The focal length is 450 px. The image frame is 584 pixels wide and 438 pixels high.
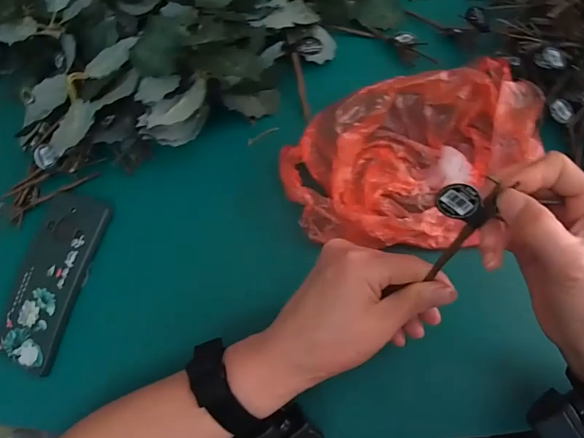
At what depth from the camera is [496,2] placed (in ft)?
1.43

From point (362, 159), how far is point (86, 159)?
0.27 meters

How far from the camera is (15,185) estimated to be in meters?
0.41

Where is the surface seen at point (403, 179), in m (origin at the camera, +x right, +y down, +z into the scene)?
(0.091, -0.034, 0.359)

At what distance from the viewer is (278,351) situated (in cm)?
25.6

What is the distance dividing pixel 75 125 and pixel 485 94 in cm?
36.1

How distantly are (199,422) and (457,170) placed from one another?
0.909 feet

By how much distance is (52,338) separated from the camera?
331 mm

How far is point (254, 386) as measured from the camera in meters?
0.25

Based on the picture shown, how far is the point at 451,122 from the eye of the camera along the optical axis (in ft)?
1.22

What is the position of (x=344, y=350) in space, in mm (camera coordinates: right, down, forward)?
(30, 76, 250)

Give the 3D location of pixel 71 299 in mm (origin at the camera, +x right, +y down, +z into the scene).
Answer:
(-190, 62, 346)

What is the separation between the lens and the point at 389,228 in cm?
33.1

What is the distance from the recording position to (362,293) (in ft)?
0.82

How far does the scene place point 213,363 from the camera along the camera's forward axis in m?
0.27
